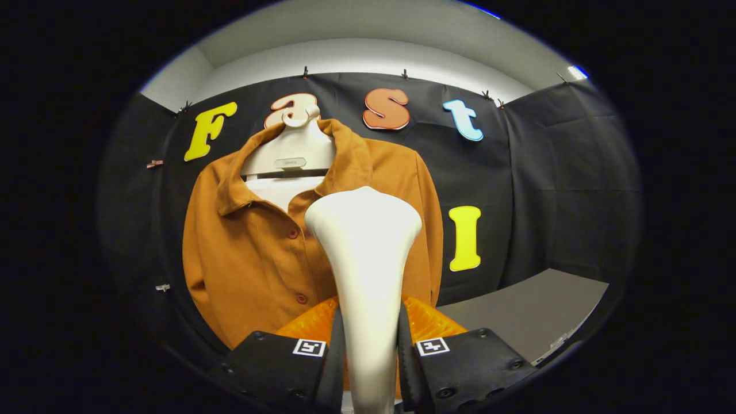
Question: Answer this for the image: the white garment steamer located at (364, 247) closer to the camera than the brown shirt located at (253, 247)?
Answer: Yes

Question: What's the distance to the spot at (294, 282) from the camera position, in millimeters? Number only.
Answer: 199

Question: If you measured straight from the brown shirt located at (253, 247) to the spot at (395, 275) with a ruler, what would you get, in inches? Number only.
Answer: 7.4

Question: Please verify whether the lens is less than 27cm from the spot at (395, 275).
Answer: Yes

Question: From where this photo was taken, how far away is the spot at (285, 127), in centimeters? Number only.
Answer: 25.2

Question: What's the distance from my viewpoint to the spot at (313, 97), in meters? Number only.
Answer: 0.617

